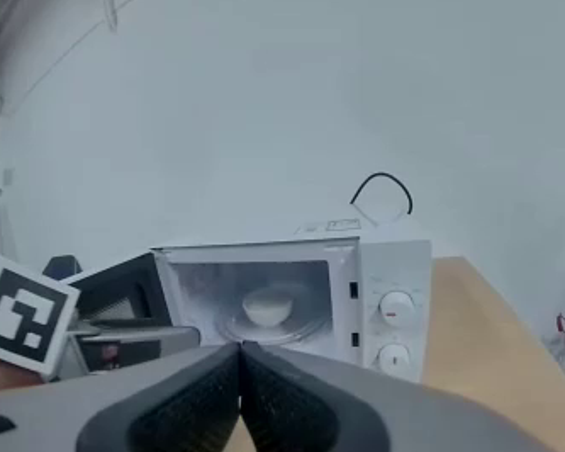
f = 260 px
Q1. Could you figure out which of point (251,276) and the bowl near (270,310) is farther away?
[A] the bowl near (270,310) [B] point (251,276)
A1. B

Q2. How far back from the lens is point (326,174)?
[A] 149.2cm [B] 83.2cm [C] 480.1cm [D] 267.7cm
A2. B

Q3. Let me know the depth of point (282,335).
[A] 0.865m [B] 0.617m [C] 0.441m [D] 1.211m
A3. C

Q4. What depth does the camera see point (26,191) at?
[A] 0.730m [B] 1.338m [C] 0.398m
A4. B

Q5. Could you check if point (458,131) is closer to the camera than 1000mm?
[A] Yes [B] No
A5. A

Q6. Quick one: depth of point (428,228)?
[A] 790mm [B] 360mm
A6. A

